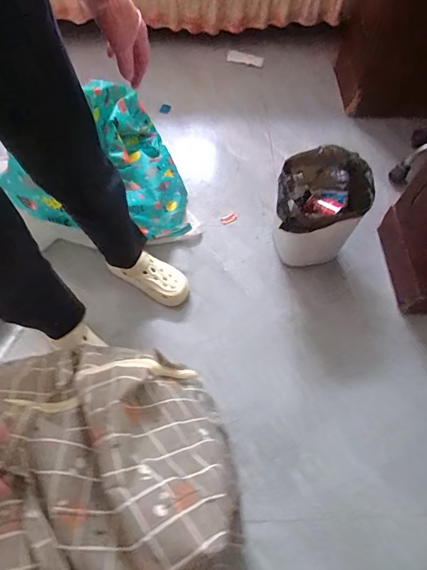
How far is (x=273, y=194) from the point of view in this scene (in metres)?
1.268

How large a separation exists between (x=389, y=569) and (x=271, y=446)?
1.149 feet

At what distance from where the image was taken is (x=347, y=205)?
100.9 cm

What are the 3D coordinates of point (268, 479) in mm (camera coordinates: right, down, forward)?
(130, 459, 896)

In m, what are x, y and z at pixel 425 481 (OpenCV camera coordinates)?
(0.510, 0.471, 0.912)

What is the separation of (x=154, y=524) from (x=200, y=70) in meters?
1.646

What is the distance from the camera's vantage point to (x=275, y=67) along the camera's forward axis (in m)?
1.556

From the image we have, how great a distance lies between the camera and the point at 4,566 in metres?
0.462

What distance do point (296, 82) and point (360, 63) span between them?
0.824 ft

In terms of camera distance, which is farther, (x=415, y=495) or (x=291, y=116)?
(x=291, y=116)

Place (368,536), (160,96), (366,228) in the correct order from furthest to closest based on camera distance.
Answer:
1. (160,96)
2. (366,228)
3. (368,536)

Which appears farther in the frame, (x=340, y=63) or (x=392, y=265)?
(x=340, y=63)

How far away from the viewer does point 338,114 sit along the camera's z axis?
4.957 ft

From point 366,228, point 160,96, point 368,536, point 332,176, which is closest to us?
point 368,536

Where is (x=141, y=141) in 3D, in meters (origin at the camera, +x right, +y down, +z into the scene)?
(-0.229, -0.458, 1.209)

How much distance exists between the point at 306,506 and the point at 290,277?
0.589 meters

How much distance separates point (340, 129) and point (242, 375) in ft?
3.462

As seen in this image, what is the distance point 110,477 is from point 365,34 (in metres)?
1.687

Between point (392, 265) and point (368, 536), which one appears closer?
point (368, 536)

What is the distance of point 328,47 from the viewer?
1536 millimetres

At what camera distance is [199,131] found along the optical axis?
1.481 metres

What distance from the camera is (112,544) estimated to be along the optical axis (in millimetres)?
451

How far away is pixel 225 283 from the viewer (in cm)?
111.3
